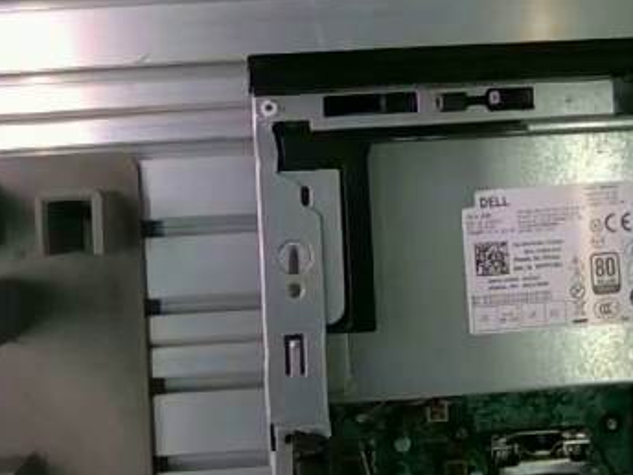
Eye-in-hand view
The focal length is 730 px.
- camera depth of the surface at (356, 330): 20.5 cm
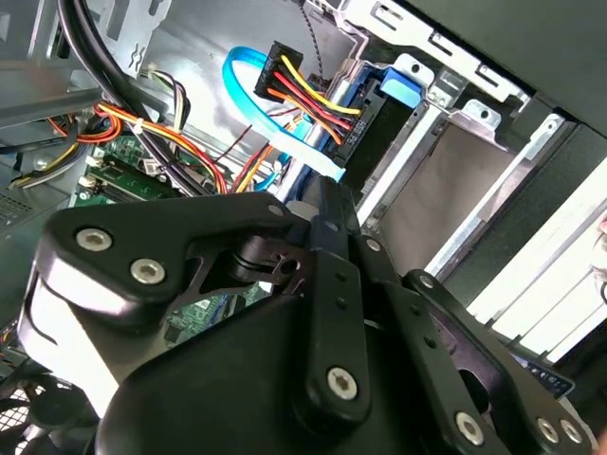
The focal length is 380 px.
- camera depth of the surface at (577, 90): 13.8 cm
